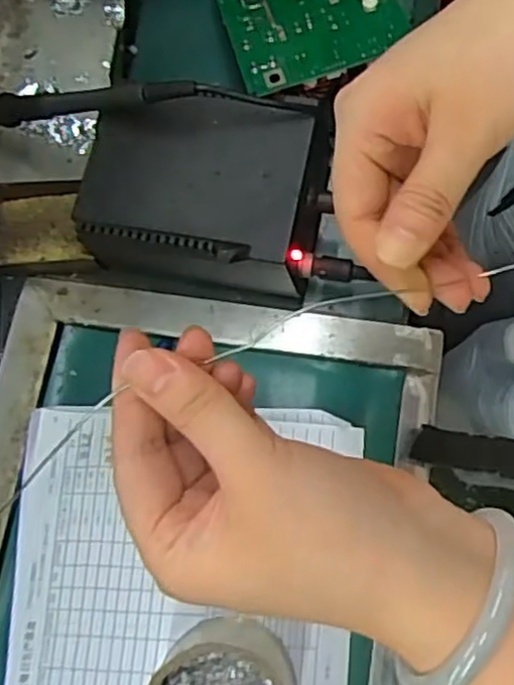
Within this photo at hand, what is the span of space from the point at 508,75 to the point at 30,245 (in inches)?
14.42

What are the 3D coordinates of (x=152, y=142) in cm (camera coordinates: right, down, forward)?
(-6.5, -12.8, 45.6)

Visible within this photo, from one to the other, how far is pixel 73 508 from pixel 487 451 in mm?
265

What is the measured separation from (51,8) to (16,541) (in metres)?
0.392

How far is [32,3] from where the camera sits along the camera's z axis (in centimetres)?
56.2

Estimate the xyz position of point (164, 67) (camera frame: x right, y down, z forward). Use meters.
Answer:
(-0.073, -0.220, 0.569)

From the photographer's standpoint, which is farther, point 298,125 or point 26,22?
point 26,22

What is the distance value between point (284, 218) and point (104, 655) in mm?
299

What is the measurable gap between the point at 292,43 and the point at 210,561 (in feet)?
1.229

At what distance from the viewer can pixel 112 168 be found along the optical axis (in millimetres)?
457

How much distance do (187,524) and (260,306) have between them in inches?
11.15

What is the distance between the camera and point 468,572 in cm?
23.0

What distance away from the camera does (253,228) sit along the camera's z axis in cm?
44.1

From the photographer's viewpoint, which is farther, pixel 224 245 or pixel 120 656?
pixel 120 656

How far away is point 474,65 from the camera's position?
231mm

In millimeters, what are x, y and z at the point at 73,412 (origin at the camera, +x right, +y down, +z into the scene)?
(-114, 42, 482)

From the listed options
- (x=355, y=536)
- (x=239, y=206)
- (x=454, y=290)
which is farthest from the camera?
(x=239, y=206)

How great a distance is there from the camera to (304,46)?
0.482m

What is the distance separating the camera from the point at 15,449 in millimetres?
514

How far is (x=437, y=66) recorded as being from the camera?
23.3cm

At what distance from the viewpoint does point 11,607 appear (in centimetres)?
49.8

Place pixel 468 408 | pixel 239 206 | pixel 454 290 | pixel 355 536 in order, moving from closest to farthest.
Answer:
pixel 355 536
pixel 454 290
pixel 239 206
pixel 468 408
